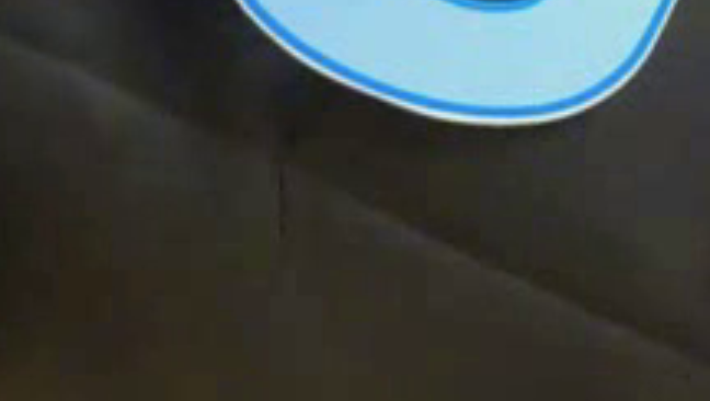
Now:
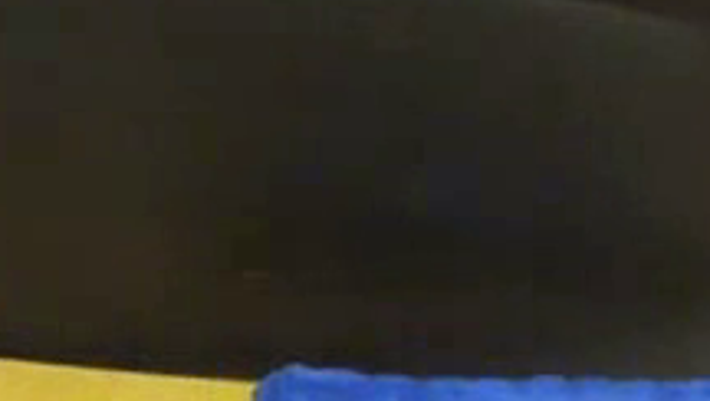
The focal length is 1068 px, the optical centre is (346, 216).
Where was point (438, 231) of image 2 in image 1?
out of view
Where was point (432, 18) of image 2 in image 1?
out of view
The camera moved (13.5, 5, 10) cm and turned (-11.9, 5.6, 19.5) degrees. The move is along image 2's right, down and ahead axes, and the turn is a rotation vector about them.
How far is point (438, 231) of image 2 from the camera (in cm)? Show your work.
Same point in image 1: out of view, so can't triangulate
Depth by eye ≈ 62.0 cm
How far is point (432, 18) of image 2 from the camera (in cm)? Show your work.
Same point in image 1: out of view, so can't triangulate
Depth by eye ≈ 58.3 cm
